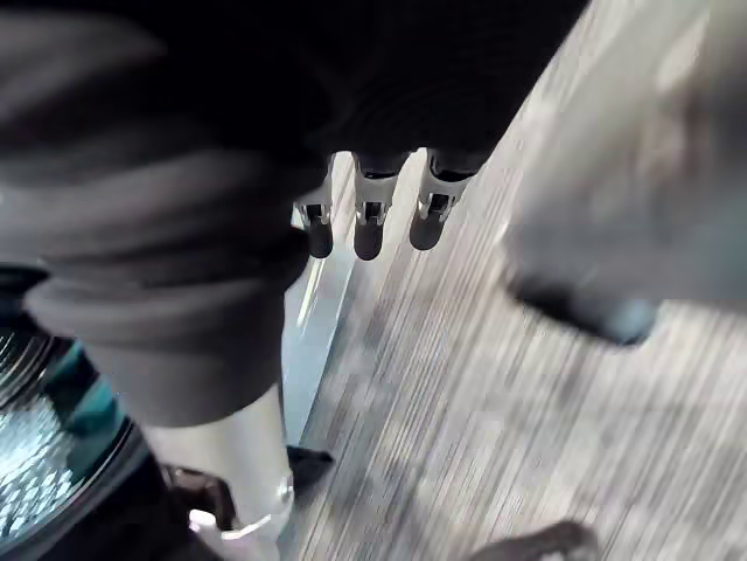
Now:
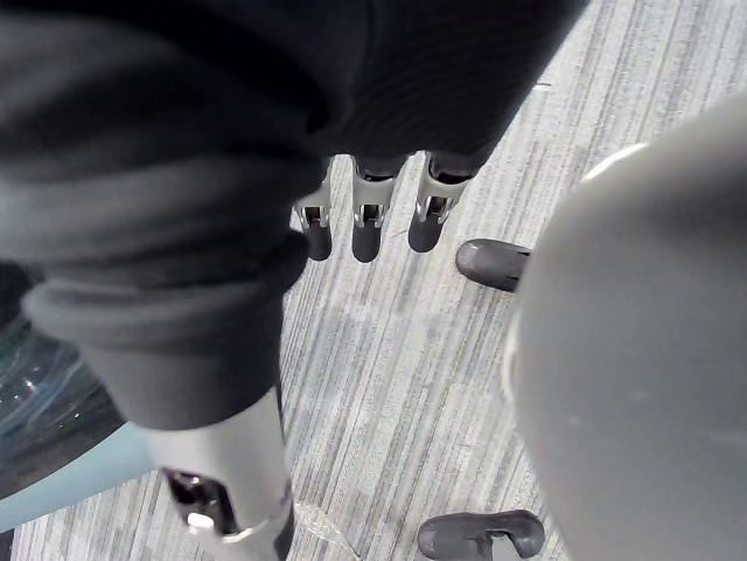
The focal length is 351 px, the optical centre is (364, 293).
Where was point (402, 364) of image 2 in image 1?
[542, 514]
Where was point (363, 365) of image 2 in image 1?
[488, 507]
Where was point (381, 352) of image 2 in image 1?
[513, 494]
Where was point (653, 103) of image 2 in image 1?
out of view
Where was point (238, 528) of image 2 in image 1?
on the gripper
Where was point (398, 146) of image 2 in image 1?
on the gripper
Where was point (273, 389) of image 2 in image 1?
on the gripper
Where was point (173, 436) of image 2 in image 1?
on the gripper
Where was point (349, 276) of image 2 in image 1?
[474, 392]
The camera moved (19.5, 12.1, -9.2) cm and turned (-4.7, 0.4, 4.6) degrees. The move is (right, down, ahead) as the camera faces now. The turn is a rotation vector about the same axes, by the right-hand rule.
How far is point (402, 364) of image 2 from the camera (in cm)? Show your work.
Match in image 1: (542, 514)
Lens distortion: small
Corrected for the turn = (542, 514) rotated by (4.7, -0.4, -4.6) degrees = (546, 461)
Disparity in x = 546 - 402 = 144 px
Pixels from centre = 546 - 364 = 182 px
Depth = (focal length · move right - pixels from centre · move ahead) / disparity = (351 · 19.5 - 182 · (-9.2)) / 144 = (6844.5 - (-1674.4)) / 144 = 8518.9 / 144 = 59.2 cm
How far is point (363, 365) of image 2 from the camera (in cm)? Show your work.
Match in image 1: (488, 507)
Lens distortion: small
Corrected for the turn = (488, 507) rotated by (4.7, -0.4, -4.6) degrees = (495, 459)
Disparity in x = 495 - 363 = 132 px
Pixels from centre = 495 - 364 = 131 px
Depth = (focal length · move right - pixels from centre · move ahead) / disparity = (351 · 19.5 - 131 · (-9.2)) / 132 = (6844.5 - (-1205.2)) / 132 = 8049.7 / 132 = 61.0 cm
